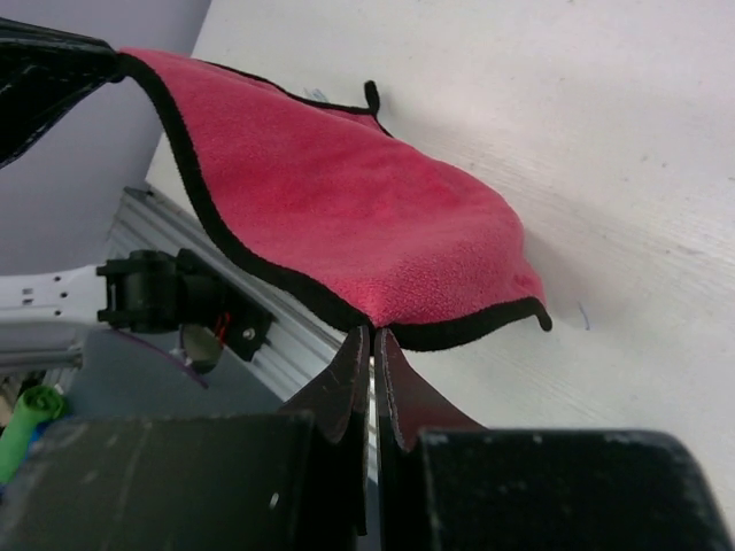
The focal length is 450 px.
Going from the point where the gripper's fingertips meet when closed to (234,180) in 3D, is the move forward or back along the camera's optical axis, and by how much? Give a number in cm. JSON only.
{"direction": "forward", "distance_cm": 6.1}

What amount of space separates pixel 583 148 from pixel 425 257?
0.908 feet

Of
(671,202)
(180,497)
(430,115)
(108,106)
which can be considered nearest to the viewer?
(180,497)

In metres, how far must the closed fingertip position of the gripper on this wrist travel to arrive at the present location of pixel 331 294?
0.02

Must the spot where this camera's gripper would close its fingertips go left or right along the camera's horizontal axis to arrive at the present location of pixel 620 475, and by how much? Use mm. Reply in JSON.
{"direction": "right", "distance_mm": 18}

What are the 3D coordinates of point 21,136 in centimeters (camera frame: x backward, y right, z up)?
(-21.9, -17.4, 7.2)

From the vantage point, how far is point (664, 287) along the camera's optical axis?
1.129ft

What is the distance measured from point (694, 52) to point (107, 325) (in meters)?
0.58

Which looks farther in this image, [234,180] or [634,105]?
[634,105]

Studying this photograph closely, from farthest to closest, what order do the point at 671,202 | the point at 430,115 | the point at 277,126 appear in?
the point at 430,115
the point at 671,202
the point at 277,126

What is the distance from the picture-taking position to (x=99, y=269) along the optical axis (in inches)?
18.01

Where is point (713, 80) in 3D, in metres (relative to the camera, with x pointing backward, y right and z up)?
(-0.337, 0.254, 0.152)

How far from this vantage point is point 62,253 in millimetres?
707

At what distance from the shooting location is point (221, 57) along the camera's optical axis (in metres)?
0.64

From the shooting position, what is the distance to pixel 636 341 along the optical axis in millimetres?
351

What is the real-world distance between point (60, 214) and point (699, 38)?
2.642 ft

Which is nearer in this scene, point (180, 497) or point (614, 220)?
point (180, 497)

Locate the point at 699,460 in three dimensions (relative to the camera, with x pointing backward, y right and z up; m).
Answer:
(-0.325, 0.235, -0.130)

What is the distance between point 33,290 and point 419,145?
15.97 inches

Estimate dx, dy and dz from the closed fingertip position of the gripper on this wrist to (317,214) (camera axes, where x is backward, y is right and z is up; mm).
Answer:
(-73, -28, 52)

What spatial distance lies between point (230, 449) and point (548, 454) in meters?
0.02

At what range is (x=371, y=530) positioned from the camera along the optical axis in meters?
0.43

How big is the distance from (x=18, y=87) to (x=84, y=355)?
69.6 cm

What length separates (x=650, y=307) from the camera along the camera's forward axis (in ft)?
1.14

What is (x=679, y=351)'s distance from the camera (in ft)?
1.10

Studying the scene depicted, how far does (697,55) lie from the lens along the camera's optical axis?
1.126 ft

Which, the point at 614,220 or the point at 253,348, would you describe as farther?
the point at 253,348
